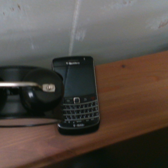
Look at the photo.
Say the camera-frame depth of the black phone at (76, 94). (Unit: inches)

12.4

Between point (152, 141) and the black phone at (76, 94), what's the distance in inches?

5.2

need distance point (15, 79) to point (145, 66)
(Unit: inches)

8.7

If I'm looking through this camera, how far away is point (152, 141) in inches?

12.8

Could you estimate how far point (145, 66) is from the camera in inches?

13.9

